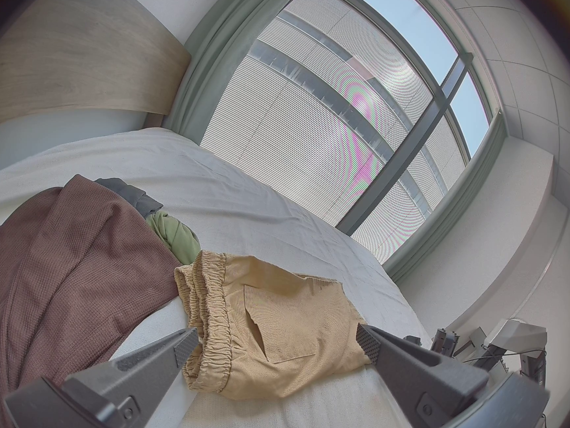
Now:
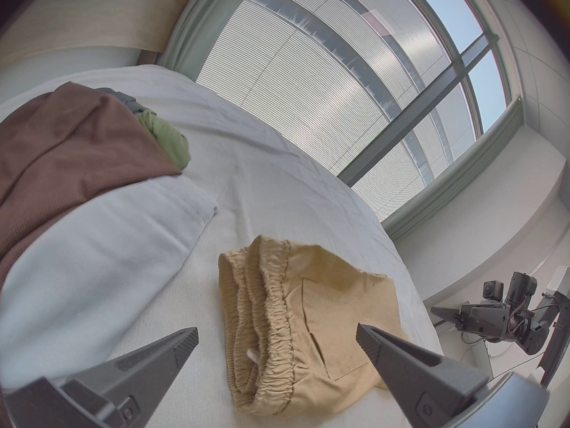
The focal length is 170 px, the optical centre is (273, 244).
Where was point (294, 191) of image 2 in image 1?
[298, 264]
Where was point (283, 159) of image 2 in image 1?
[286, 226]
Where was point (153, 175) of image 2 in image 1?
[174, 295]
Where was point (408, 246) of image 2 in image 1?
[415, 281]
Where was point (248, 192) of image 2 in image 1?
hidden
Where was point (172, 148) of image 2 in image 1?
[186, 256]
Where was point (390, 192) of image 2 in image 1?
[391, 231]
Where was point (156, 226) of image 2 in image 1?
hidden
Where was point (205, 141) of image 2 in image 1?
[213, 226]
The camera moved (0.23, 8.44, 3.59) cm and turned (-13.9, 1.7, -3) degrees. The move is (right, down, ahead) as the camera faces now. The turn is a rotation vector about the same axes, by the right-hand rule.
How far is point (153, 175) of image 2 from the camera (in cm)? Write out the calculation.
Same point in image 1: (174, 295)
Lens distortion: too large to triangulate
Depth by eye ~ 15.3 cm
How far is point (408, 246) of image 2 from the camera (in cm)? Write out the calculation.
Same point in image 1: (415, 281)
Lens distortion: too large to triangulate
Depth by eye ~ 167.3 cm
